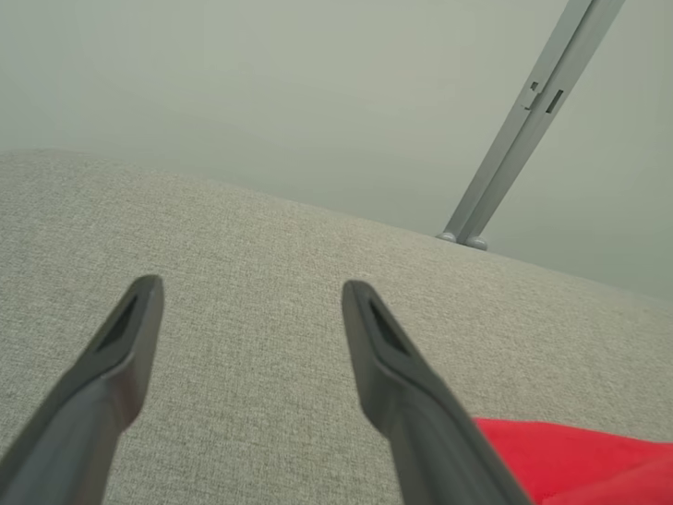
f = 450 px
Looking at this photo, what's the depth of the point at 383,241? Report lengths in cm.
Approx. 42.2 centimeters.

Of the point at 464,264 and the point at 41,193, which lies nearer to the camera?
The point at 41,193.

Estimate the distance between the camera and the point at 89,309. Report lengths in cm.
Approx. 23.7 centimeters.

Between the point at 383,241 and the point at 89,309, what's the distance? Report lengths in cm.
Approx. 26.2 centimeters.

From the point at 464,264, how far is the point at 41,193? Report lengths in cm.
Approx. 36.3 centimeters.

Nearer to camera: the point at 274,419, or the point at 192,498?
The point at 192,498.

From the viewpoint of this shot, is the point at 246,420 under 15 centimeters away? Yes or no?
No.

